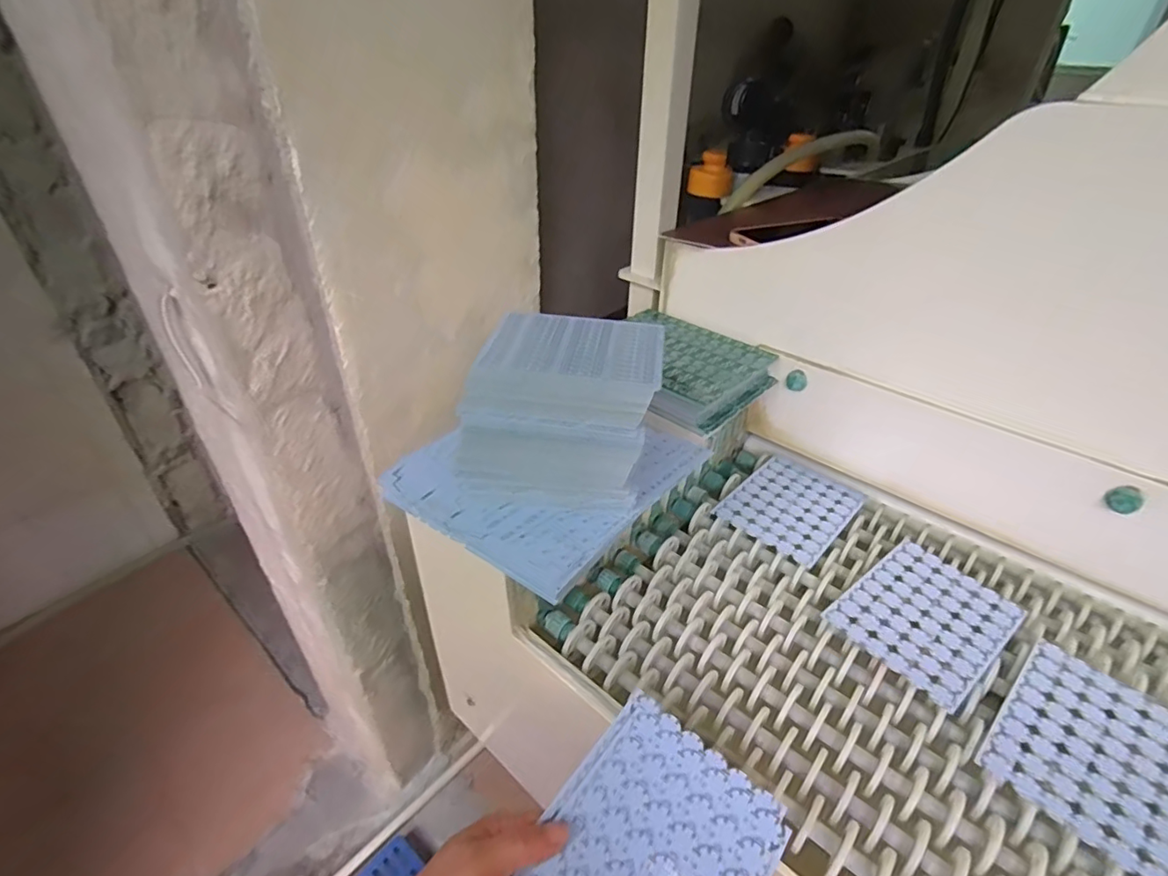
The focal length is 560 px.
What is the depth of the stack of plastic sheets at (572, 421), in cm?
45.7
